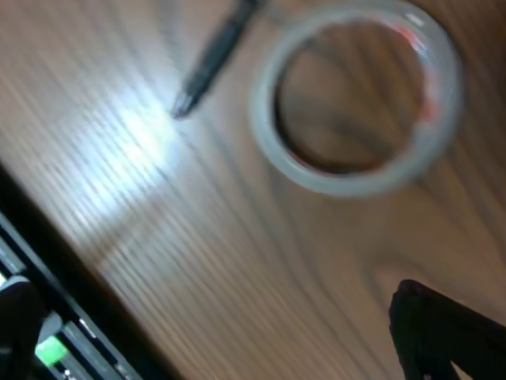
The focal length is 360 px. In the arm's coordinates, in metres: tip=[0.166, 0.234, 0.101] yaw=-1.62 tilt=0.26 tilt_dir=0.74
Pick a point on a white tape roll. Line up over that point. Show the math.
White tape roll: at (385, 10)
Where the gripper would land: (251, 190)
Gap right in the image ≈ 0.061 m
Gap up in the image ≈ 0.092 m
Image right, in the arm's axes = (cos(yaw), sin(yaw)) = (cos(-1.62), sin(-1.62)) = (-0.049, -0.999)
Image up, in the arm's axes = (-sin(yaw), cos(yaw)) = (0.999, -0.049)
Move = gap right × image right + gap up × image up = 0.061 × (-0.049, -0.999) + 0.092 × (0.999, -0.049) = (0.089, -0.065) m
Target = tip + move = (0.166, 0.234) + (0.089, -0.065) = (0.255, 0.169) m
Length of the move = √(0.089² + (-0.065)²) = 0.110 m
Lined up before moving (within 0.02 m)? 0.110 ≥ 0.02, so no
